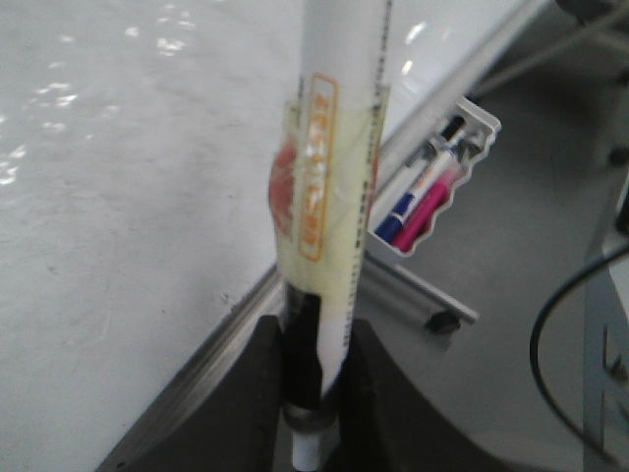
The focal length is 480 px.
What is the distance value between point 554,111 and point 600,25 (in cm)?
49.3

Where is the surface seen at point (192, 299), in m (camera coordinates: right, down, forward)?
(-0.047, 0.032, 0.187)

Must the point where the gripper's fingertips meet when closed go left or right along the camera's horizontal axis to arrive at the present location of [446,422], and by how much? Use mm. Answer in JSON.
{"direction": "right", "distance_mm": 20}

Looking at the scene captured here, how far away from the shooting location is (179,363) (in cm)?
18.5

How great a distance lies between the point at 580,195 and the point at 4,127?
1.631 m

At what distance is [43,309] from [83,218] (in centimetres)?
3.0

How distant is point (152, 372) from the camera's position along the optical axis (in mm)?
178

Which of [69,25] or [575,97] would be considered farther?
[575,97]

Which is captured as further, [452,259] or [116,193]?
[452,259]

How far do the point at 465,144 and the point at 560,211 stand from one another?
3.654 feet

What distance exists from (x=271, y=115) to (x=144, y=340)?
103 mm

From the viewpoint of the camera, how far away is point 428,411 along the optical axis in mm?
76

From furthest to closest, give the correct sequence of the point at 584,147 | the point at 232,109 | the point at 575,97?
the point at 575,97
the point at 584,147
the point at 232,109

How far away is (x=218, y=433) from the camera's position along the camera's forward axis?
69 millimetres

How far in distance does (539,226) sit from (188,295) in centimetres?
140.6

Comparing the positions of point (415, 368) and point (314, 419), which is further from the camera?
point (415, 368)

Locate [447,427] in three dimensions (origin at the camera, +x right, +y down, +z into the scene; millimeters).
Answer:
(20, 31, 73)

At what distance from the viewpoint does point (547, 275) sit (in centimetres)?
132.2

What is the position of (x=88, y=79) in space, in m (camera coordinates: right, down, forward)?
(-0.071, -0.043, 0.153)

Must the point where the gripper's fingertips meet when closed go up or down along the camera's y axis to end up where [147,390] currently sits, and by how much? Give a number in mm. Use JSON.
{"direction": "down", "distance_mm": 30}

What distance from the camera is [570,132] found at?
1.641m

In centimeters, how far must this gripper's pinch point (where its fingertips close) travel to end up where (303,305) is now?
1.8

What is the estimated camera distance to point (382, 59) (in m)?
0.094

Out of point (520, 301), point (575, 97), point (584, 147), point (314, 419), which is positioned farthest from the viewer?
point (575, 97)

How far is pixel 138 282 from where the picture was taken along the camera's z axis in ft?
0.562

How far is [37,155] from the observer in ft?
0.478

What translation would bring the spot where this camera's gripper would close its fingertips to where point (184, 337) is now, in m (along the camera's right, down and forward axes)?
(-0.050, 0.013, 0.070)
